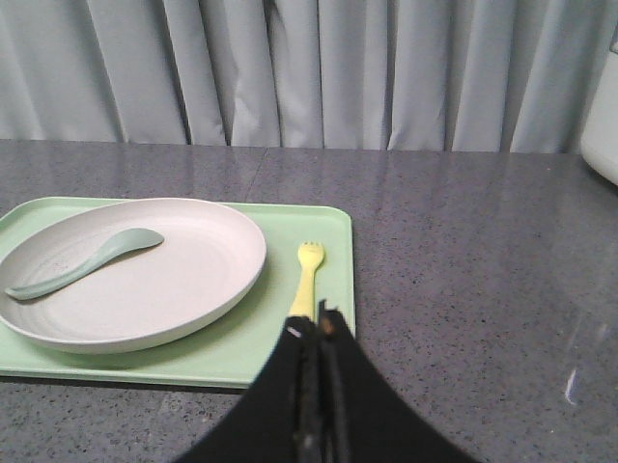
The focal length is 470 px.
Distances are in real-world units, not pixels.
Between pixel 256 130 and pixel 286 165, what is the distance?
10.3 cm

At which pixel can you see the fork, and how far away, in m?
[306,274], 0.436 m

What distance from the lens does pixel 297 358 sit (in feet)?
0.296

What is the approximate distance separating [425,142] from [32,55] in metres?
0.612

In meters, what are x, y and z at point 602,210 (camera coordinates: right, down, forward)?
(0.352, -0.011, 0.571)

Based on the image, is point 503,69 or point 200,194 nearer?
point 200,194

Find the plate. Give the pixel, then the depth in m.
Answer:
(130,270), 0.438 m

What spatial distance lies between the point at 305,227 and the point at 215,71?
1.111ft

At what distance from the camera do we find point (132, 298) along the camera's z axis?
40.4 cm

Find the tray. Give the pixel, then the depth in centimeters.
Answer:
(332, 280), 43.5 centimeters

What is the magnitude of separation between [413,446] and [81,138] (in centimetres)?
82.7

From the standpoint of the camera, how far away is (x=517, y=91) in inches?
27.87

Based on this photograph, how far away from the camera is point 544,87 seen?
0.694 metres

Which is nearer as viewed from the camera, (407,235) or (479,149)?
(407,235)

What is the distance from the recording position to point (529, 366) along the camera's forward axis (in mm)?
347

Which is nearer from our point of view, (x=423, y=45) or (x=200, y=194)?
(x=200, y=194)

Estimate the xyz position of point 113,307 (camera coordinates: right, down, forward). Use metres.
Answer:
(-0.158, 0.071, 0.393)

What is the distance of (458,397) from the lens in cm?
32.1

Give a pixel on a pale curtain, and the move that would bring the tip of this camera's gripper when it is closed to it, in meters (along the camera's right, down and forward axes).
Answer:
(319, 68), offset (0.017, -0.256, 0.589)

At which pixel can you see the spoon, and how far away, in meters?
(124, 242), 0.452 meters

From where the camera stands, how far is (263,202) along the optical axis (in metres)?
0.582

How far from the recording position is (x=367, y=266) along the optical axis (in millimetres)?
459
